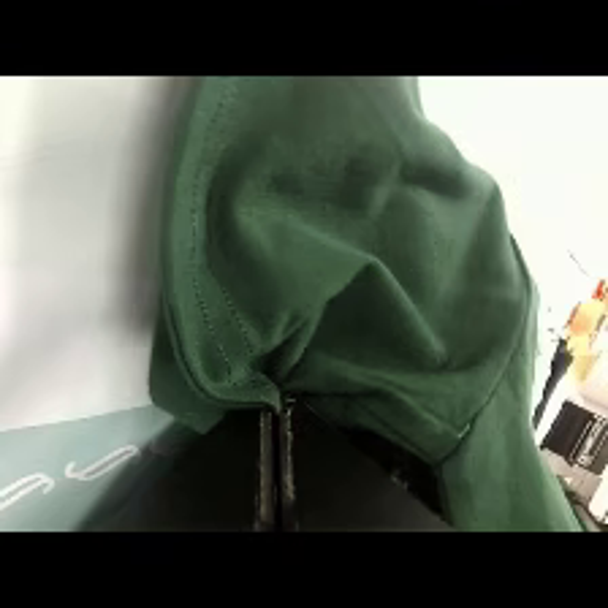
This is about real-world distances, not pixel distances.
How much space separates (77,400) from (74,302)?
30 mm

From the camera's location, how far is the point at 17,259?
13.6cm

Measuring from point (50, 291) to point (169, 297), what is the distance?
0.034 m

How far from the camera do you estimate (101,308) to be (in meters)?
0.163

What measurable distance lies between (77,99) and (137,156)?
0.076ft

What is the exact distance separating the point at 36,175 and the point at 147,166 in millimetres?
30

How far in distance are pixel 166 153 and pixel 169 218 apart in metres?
0.016

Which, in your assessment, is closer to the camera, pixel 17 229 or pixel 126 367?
pixel 17 229

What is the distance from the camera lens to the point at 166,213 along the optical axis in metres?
0.163

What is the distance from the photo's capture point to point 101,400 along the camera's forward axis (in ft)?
0.585

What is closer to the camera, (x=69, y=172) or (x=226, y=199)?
(x=69, y=172)

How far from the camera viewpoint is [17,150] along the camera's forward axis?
0.124 metres

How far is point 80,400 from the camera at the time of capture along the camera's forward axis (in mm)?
171

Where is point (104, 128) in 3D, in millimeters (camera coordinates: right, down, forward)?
(-38, -40, 139)

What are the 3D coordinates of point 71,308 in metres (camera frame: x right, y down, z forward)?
(-0.050, -0.002, 0.154)

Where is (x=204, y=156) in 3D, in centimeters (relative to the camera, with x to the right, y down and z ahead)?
(-2.0, -4.1, 16.7)

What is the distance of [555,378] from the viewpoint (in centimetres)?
123.5

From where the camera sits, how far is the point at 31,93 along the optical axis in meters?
0.121

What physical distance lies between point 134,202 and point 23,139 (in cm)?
3.6

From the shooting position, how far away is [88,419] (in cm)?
17.8
